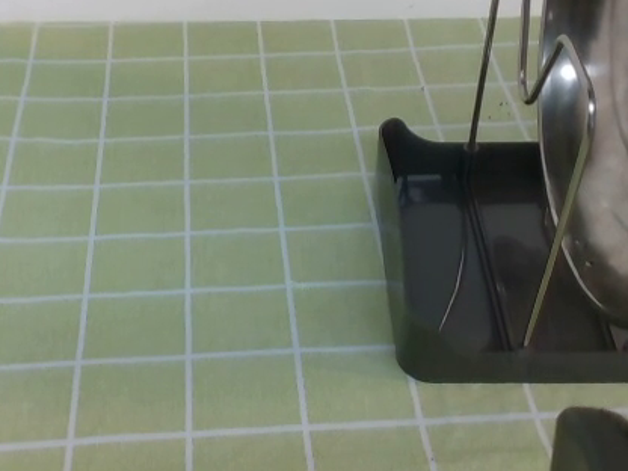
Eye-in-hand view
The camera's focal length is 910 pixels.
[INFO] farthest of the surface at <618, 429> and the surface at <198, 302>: surface at <198, 302>
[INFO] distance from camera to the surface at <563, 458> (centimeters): 11.1
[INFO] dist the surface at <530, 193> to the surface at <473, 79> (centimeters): 10.8
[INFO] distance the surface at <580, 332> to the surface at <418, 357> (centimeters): 8.5
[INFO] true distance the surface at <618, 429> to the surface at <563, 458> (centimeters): 1.0
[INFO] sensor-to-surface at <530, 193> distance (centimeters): 49.5
